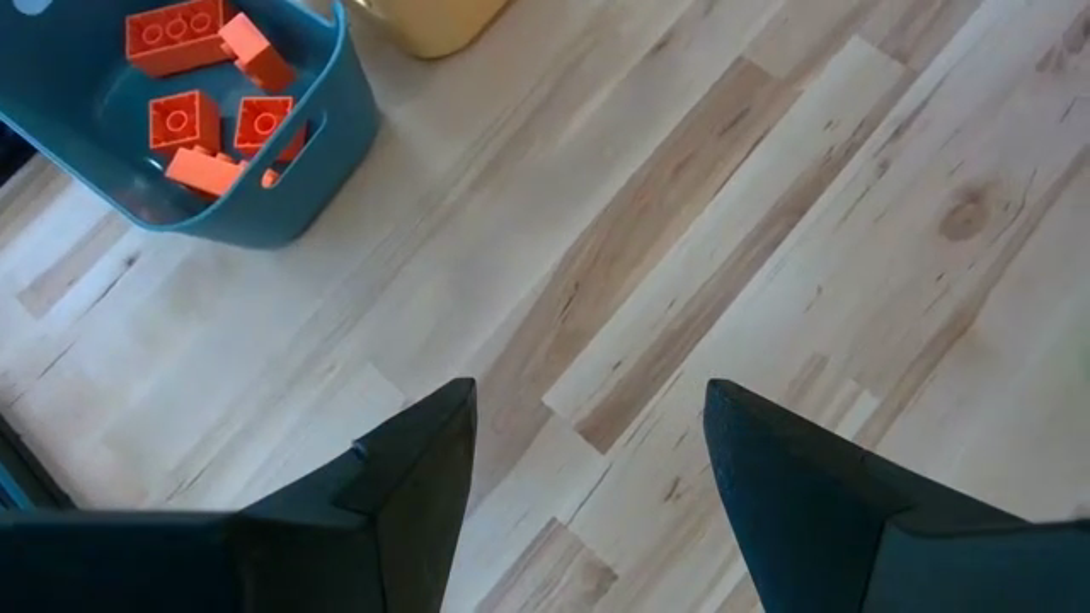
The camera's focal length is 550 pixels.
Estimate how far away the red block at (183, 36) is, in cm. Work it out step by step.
Real size ≈ 6.1 cm
Endpoints: (127, 50), (219, 28)
Size in pixels = √((219 − 127)² + (50 − 28)²) = 95 px
Depth = focal length × real size ÷ size in pixels = 550 × 6.1 ÷ 95 = 35.3 cm
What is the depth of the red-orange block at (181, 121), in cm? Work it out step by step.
Real size ≈ 3.9 cm
Endpoints: (150, 124), (218, 119)
Size in pixels = √((218 − 150)² + (124 − 119)²) = 68 px
Depth = focal length × real size ÷ size in pixels = 550 × 3.9 ÷ 68 = 31.5 cm
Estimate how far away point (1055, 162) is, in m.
0.292
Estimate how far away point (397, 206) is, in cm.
32.9
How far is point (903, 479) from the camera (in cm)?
6.8
